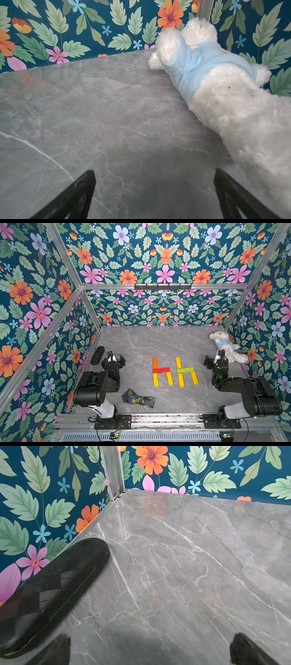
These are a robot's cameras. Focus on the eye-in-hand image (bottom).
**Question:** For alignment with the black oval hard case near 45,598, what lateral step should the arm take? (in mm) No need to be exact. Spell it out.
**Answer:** one hundred seventeen millimetres left

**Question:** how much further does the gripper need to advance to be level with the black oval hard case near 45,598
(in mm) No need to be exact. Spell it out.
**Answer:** seventy-four millimetres

